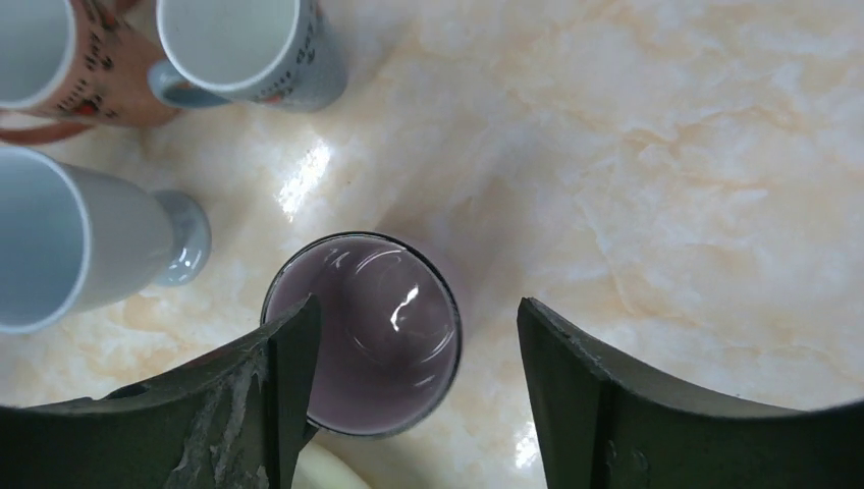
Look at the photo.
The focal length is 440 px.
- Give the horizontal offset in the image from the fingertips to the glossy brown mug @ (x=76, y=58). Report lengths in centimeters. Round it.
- left by 16 centimeters
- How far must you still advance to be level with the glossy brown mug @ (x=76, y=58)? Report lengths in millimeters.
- about 118 millimeters
